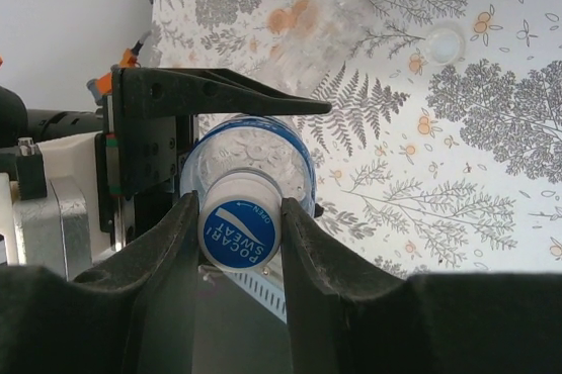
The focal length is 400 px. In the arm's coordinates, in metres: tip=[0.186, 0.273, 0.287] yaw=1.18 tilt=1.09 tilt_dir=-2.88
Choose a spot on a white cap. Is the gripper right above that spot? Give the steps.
White cap: pixel (239, 223)
Spot straight below the gripper: (498, 158)
Offset right in the image ≈ 0.010 m (measured in the arm's xy plane; from this camera angle, the point appears left of the landing spot)
Offset up in the image ≈ -0.004 m
Image right, in the arm's axes = (cos(yaw), sin(yaw)) = (cos(1.18), sin(1.18)) = (0.381, 0.925)
Image up, in the arm's axes = (-sin(yaw), cos(yaw)) = (-0.925, 0.381)
Move = offset right × image right + offset up × image up = 0.010 × (0.381, 0.925) + (-0.004) × (-0.925, 0.381) = (0.008, 0.008) m
Target = tip + move = (0.186, 0.273) + (0.008, 0.008) = (0.194, 0.281) m
Distance to move = √(0.008² + 0.008²) = 0.011 m
Lined up (within 0.02 m)? 0.011 < 0.02, so yes
